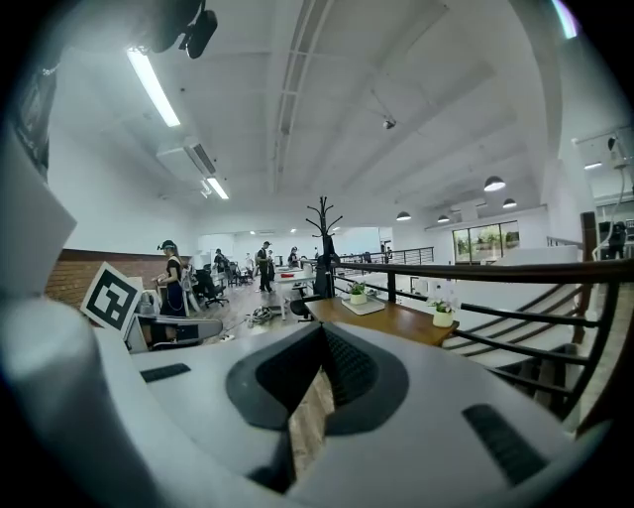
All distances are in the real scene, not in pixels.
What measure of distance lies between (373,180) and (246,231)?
14.865ft

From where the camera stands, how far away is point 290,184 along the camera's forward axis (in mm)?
4457

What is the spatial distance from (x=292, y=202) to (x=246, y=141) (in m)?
2.54

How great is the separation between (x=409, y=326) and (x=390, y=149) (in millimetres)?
3852

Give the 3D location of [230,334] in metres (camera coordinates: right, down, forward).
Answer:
(-1.493, 1.406, 2.054)

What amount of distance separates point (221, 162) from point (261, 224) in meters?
2.25

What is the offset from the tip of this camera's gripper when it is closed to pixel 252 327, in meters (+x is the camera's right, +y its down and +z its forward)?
(-1.197, 1.319, 2.208)

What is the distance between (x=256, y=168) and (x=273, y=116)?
5.745ft

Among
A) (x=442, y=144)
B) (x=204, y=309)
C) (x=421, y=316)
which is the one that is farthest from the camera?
(x=204, y=309)

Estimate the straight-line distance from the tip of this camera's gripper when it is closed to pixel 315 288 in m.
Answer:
2.36

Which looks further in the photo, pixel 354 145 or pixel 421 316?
pixel 354 145

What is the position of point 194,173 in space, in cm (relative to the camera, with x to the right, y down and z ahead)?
(-246.6, -149.6, 221.9)

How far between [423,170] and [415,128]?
175.6cm

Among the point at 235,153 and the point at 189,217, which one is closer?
the point at 235,153

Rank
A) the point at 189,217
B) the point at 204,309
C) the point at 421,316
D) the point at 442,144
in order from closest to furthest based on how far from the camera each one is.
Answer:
1. the point at 421,316
2. the point at 442,144
3. the point at 204,309
4. the point at 189,217

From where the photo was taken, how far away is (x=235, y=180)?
12.018 ft

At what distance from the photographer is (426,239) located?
548.0cm

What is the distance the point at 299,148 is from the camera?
9.808ft

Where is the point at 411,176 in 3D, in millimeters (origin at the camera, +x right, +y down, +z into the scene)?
(2881, -2334, 4049)

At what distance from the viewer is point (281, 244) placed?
534.0 centimetres

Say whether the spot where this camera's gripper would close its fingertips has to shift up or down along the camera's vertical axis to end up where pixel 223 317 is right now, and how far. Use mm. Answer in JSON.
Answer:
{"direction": "down", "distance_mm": 1421}

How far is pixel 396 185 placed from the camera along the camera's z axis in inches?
179.30

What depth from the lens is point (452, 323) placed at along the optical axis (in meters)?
0.58

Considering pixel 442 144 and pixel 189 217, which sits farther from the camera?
pixel 189 217

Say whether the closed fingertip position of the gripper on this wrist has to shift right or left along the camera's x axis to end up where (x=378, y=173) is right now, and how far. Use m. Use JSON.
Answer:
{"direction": "right", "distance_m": 1.780}

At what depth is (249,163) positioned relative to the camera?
309.7cm

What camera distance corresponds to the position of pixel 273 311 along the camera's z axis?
9.270 ft
